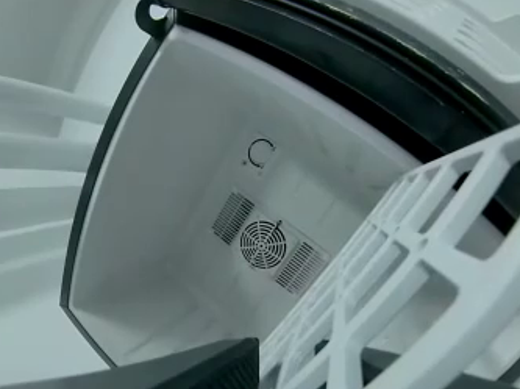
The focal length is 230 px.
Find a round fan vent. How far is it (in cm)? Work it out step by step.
Location: (263, 242)
Edges: (263, 221), (263, 267)
Span in the image = 267 - 221 = 46 px
Real span ≈ 8.0 cm
Depth = focal length * real span / span in the image = 230 * 8.0 / 46 = 40.0 cm
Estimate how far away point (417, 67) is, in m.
0.096
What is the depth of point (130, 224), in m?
0.277
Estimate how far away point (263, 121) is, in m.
0.356
